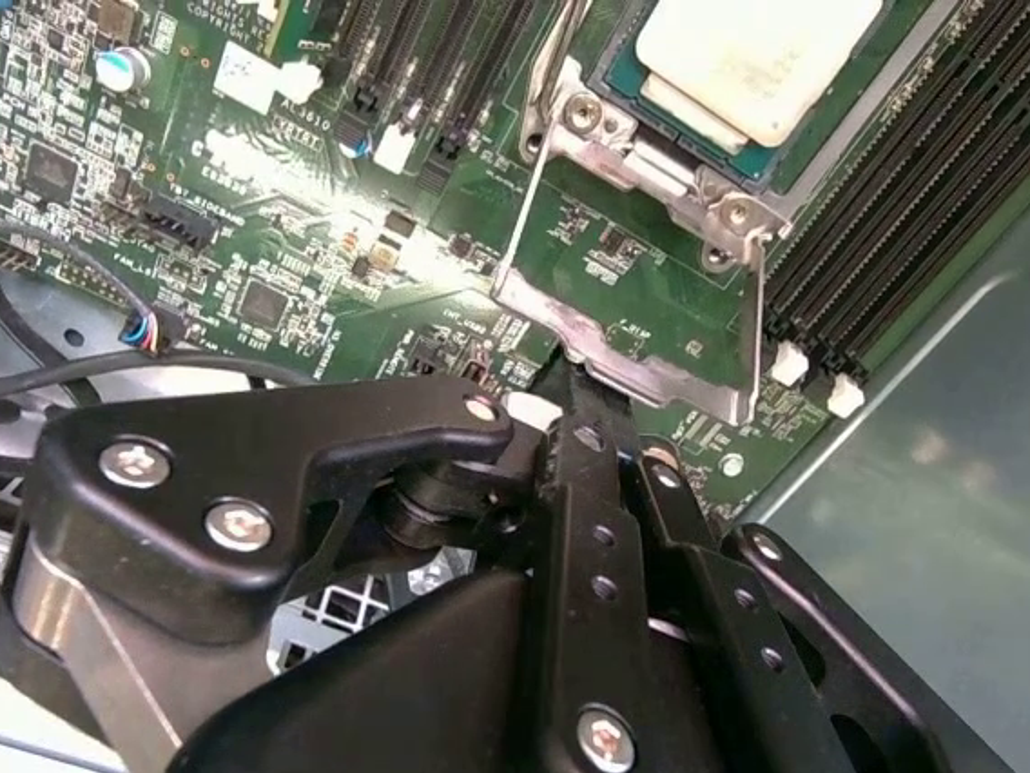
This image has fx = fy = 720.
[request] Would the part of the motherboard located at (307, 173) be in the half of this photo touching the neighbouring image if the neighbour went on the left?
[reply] yes
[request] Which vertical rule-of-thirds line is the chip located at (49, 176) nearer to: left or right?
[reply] left
